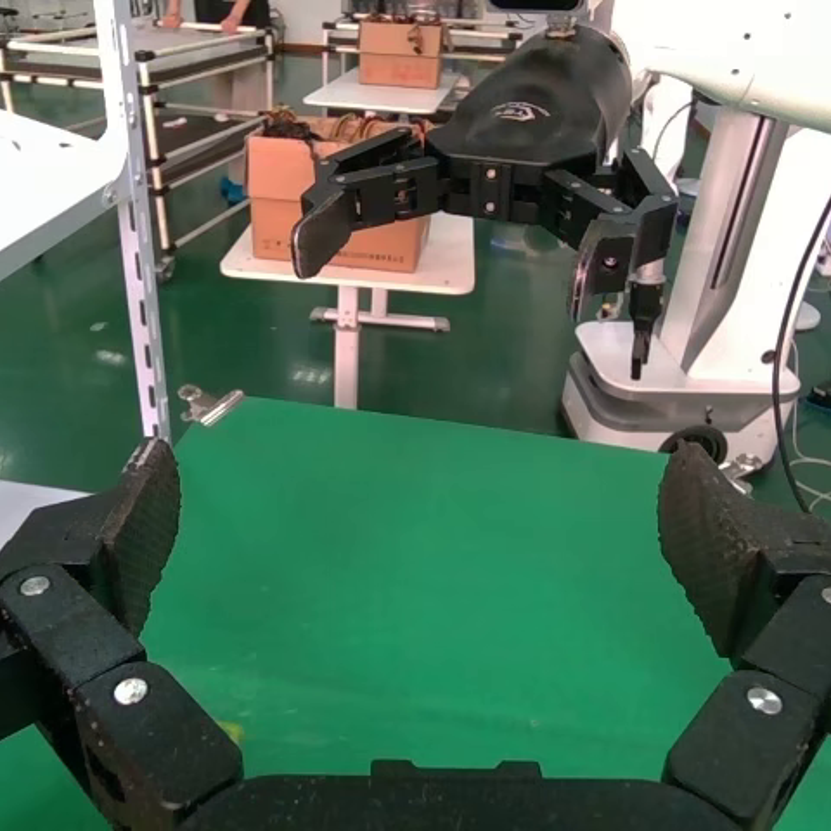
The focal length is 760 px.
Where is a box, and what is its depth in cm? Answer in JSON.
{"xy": [399, 44], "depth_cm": 258.6}
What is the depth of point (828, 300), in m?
3.214
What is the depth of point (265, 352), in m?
2.555
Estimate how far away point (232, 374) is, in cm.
241.6
